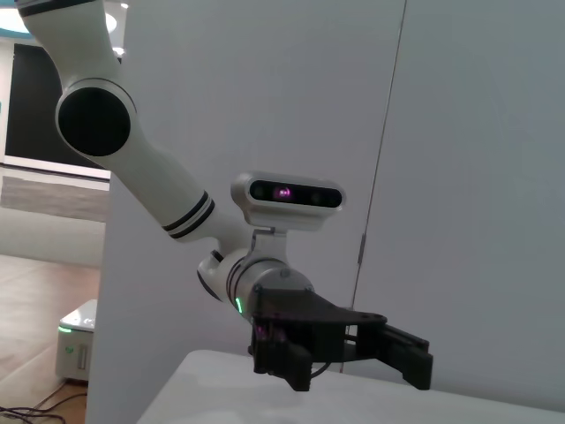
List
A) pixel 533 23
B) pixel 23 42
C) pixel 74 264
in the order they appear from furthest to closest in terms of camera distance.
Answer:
1. pixel 23 42
2. pixel 74 264
3. pixel 533 23

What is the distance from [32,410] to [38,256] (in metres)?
2.419

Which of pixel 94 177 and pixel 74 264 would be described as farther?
pixel 94 177

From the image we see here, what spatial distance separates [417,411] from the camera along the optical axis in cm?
70.5

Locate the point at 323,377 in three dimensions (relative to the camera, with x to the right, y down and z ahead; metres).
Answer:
(0.050, 0.233, 0.764)

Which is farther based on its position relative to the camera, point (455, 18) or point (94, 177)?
point (94, 177)

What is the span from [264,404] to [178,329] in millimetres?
235

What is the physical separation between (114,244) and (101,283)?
7.1 cm

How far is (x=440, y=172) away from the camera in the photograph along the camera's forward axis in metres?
0.745

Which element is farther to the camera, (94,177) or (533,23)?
(94,177)

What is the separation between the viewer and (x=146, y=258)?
820 mm

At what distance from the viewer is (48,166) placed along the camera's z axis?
6503 millimetres

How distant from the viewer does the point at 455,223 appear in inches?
29.73

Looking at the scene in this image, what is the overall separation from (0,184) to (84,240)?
6.379ft

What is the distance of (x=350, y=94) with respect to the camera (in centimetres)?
74.0

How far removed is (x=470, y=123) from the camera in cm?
73.1

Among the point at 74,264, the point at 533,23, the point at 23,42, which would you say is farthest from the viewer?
the point at 23,42

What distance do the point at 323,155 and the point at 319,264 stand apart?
16.1cm

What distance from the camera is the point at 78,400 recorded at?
2.141 m

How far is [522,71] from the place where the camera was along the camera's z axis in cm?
71.6

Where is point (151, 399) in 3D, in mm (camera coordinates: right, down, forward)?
(-219, 297, 861)

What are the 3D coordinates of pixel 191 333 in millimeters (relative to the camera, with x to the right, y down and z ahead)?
(-151, 185, 830)

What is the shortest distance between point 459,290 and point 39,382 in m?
2.035
